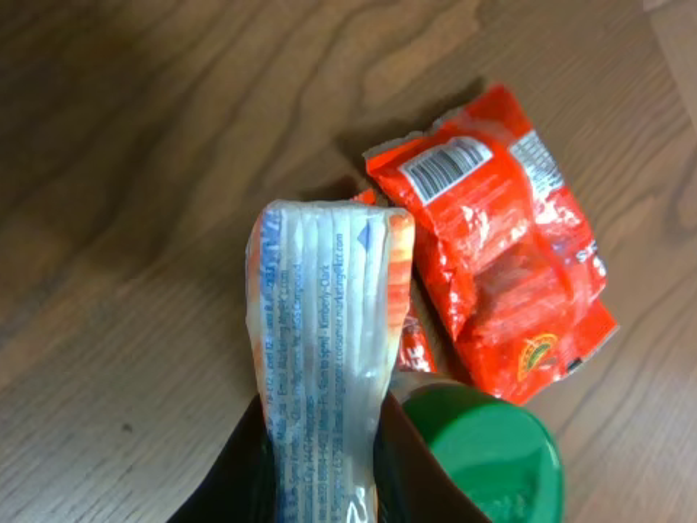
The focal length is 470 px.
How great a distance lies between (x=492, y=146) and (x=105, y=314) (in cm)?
18.4

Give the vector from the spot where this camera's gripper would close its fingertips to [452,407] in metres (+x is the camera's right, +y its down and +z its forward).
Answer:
(0.038, 0.009, 0.049)

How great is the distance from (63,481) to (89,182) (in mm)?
108

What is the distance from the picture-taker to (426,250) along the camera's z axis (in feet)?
0.741

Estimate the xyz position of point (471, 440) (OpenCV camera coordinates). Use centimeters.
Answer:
(3.6, 5.2, 14.1)

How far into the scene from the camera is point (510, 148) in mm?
230

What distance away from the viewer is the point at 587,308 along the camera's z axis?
255 mm

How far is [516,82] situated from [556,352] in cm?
16.2

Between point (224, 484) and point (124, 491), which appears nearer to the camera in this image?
point (224, 484)

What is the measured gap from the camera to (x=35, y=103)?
0.159m

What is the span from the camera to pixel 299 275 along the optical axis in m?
0.075

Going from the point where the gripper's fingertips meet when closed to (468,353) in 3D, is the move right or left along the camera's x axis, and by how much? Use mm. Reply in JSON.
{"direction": "right", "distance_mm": 66}

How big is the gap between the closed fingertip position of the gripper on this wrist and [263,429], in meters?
0.021

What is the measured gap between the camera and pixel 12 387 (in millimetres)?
152

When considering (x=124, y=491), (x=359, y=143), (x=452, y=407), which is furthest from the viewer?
(x=359, y=143)

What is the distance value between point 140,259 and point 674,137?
16.19 inches

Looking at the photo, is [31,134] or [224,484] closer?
[224,484]

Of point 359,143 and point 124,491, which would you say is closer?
point 124,491

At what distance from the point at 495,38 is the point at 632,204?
162 millimetres

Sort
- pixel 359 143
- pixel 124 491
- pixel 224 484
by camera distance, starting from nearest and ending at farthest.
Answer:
pixel 224 484, pixel 124 491, pixel 359 143

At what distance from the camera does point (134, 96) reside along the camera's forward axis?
0.177 m

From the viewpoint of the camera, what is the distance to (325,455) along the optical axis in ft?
0.260

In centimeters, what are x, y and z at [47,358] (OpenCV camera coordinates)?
(-10.6, 3.4, 15.7)

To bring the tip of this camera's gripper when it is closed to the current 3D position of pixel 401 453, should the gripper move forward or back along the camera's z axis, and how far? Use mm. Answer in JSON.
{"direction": "back", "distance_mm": 26}

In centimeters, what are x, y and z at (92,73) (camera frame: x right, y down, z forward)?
(-9.7, -7.1, 16.9)

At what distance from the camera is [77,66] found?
167 millimetres
